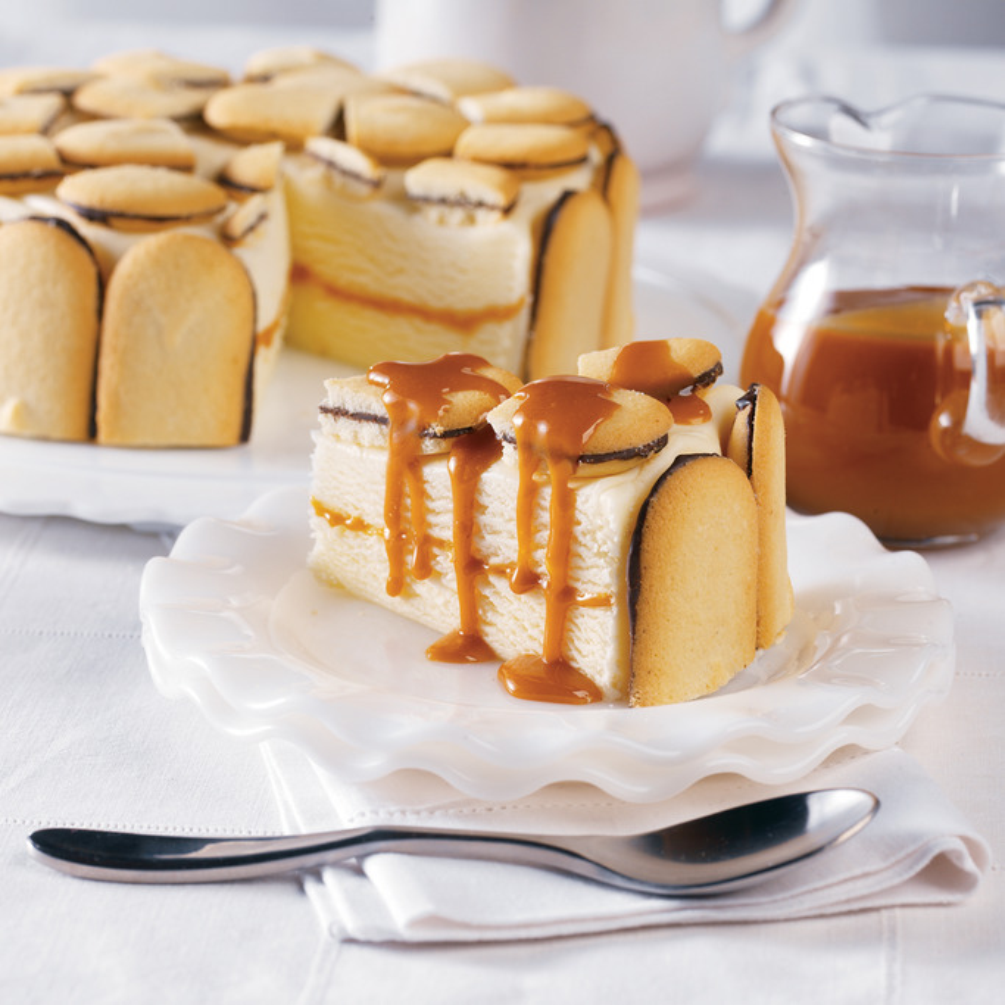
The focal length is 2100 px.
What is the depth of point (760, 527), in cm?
53.0
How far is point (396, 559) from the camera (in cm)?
54.2
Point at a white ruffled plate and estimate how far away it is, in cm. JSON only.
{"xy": [493, 736], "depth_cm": 46.4}
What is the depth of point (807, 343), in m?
0.606
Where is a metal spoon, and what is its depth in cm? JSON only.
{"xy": [593, 860], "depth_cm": 44.0}
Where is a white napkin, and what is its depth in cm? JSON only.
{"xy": [565, 902], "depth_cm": 43.4}
